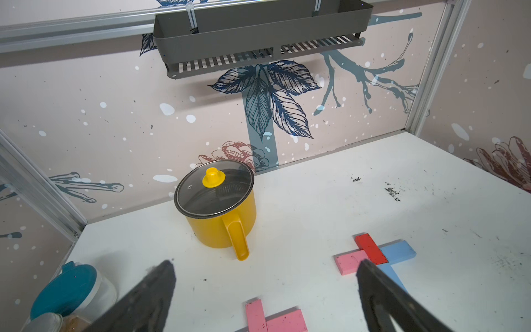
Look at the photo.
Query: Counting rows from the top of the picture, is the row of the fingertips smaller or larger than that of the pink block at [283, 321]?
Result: Smaller
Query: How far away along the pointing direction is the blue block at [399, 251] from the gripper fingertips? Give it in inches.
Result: About 7.4 in
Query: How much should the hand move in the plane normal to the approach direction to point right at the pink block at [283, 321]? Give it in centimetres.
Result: Right 3.0 cm and down 26.1 cm
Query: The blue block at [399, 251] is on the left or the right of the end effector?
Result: Right
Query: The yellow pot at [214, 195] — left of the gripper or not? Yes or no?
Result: Yes
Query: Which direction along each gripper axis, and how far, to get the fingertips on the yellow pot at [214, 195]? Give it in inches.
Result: Left 3.9 in, down 5.4 in and forward 9.7 in
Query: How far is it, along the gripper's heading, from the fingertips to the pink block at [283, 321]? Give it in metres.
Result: About 0.098 m
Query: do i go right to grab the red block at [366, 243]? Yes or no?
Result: Yes
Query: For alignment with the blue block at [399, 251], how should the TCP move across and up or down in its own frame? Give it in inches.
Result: Right 10.4 in and down 8.8 in
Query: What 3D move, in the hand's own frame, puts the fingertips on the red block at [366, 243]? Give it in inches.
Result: Right 8.3 in, down 8.9 in and forward 8.2 in
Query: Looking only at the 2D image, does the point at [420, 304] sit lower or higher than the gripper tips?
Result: Lower
